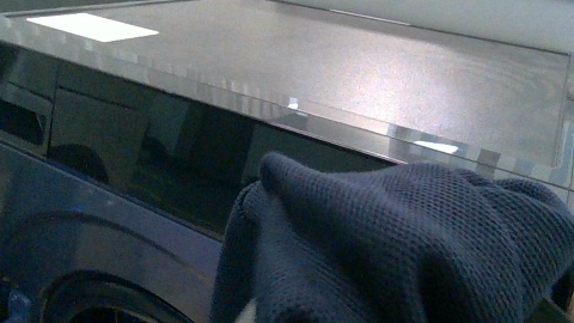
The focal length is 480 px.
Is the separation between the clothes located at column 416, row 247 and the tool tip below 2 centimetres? Nope
